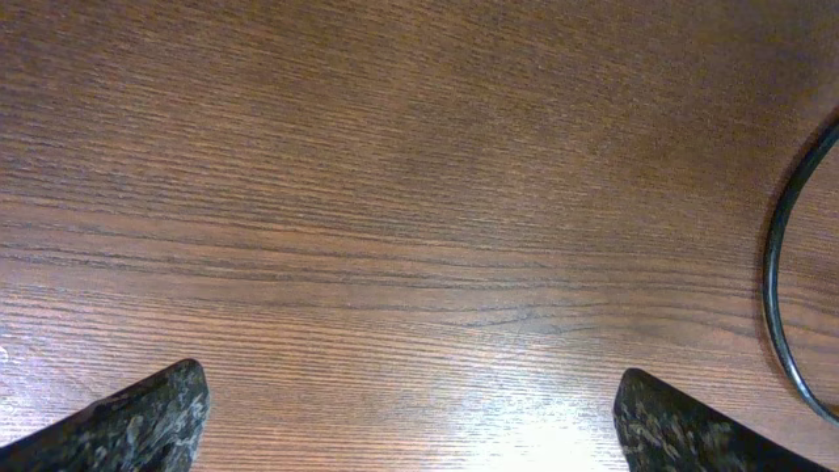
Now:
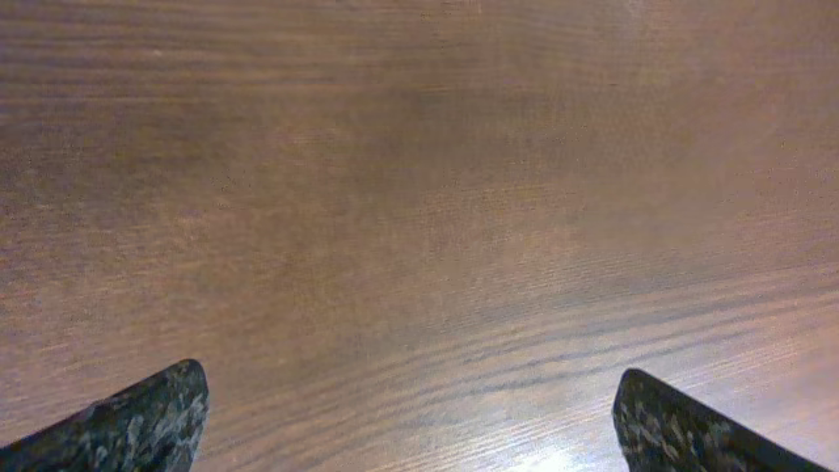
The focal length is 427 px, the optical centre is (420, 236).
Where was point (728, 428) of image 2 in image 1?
on the gripper
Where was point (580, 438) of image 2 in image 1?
[771, 404]
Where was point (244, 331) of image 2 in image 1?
[549, 181]
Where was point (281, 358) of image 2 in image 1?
[568, 221]
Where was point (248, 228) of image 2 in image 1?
[589, 76]
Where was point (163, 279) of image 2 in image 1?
[499, 99]
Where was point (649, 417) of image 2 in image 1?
on the gripper
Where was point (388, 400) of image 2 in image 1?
[637, 300]
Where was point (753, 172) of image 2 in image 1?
out of view
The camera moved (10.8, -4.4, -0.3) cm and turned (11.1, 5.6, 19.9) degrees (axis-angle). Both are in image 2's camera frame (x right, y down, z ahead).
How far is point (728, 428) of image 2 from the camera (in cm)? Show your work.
Same point in image 1: it moves with the camera, so can't triangulate
Estimated depth ≈ 6.8 cm
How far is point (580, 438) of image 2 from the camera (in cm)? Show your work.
Same point in image 1: (771, 404)
Lens distortion: small
With the camera's turn undone = (771, 404) rotated by (-11.1, -5.6, -19.9) degrees = (775, 361)
Shift in x = 775 − 580 = 195 px
Pixels from centre = 775 − 420 = 355 px
Depth = (focal length × move right − pixels from centre × move ahead) / shift = (427 × 10.8 − 355 × (-0.3)) / 195 = (4611.6 − (-106.5)) / 195 = 4718.1 / 195 = 24.2 cm
